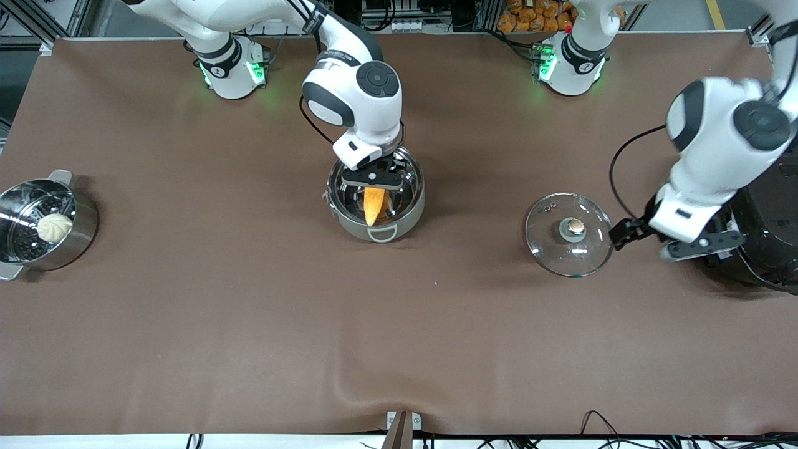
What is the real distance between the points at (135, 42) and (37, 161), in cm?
48.5
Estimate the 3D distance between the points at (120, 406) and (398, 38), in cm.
127.8
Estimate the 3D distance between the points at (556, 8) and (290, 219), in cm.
187.0
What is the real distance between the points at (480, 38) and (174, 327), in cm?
123.8
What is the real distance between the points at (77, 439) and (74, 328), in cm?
26.3
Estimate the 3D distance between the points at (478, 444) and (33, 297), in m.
1.190
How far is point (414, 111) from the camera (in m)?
1.237
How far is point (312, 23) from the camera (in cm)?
70.8
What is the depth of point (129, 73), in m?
1.322
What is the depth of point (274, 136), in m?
1.232
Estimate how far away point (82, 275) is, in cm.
109.3
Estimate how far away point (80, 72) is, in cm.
132.7
